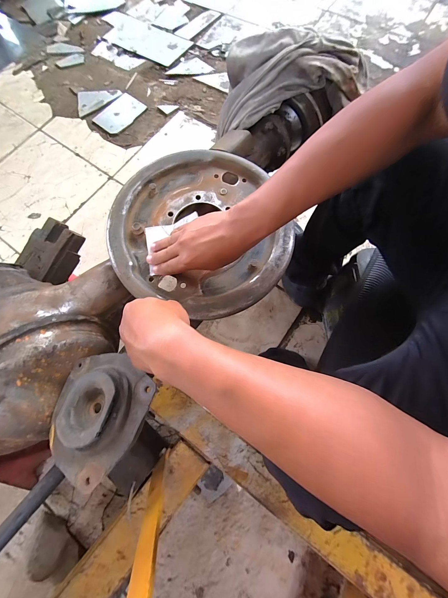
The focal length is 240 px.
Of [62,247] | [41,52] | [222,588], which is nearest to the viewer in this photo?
[62,247]

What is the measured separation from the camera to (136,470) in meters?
0.489

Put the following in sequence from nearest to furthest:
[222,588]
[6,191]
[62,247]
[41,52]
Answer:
[62,247] < [222,588] < [6,191] < [41,52]

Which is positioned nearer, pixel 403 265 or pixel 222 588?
pixel 403 265

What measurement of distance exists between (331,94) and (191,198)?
0.335 m

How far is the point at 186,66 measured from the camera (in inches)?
36.36

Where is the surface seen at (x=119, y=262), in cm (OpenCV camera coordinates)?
(-16.4, -6.1, 35.9)

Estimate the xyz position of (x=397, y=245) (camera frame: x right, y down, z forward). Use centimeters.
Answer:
(31.2, -10.3, 45.5)

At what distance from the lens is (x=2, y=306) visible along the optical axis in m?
0.299

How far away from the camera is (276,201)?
10.65 inches

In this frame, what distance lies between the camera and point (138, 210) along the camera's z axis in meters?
0.393

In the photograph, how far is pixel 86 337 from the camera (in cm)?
34.9

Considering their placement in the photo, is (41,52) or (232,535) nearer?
(232,535)

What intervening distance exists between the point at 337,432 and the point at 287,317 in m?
0.564

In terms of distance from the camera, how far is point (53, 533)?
0.557 m

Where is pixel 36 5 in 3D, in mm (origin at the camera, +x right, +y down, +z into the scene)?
(-914, -1432, 977)

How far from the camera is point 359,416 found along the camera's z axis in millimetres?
186

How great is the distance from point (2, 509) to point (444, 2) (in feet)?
7.793

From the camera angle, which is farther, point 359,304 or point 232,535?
point 232,535

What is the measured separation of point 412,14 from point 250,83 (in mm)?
1278

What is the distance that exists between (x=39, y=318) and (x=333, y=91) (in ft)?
2.045

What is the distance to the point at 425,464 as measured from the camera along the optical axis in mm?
172

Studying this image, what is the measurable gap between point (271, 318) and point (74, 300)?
528 mm
